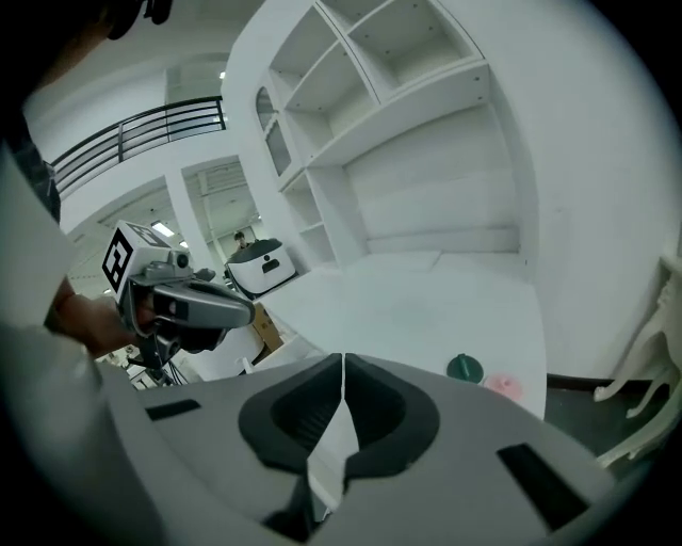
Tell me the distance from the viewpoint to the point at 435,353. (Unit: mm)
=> Around 242 mm.
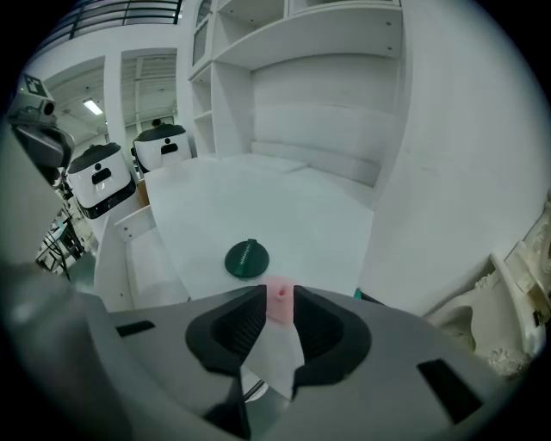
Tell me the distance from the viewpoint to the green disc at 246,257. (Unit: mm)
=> Around 150 mm.
